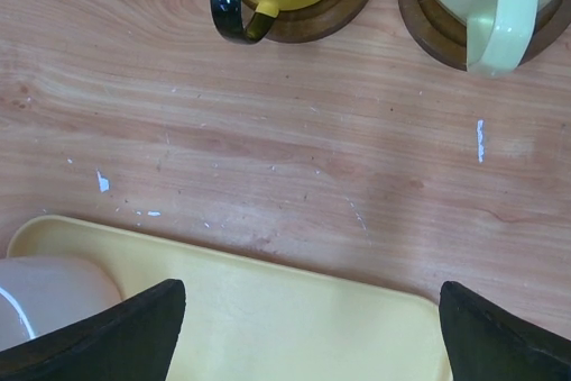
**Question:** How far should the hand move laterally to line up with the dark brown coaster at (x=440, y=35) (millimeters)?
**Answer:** 73 millimetres right

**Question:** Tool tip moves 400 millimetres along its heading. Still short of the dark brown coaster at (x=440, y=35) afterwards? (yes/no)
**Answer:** no

